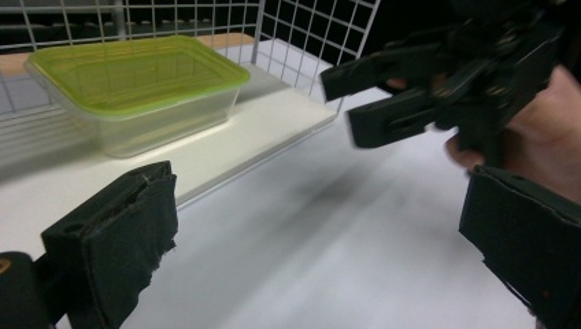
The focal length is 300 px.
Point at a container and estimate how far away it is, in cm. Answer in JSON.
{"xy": [136, 82], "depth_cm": 30.8}
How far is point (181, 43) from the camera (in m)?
0.318
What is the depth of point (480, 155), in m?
0.202
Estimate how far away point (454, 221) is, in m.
0.290
